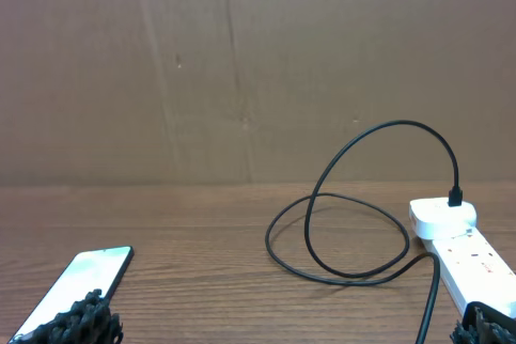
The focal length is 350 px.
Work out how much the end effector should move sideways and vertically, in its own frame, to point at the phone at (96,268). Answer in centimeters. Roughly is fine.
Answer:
25 centimeters left and 19 centimeters down
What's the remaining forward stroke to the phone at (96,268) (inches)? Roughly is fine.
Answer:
11 inches
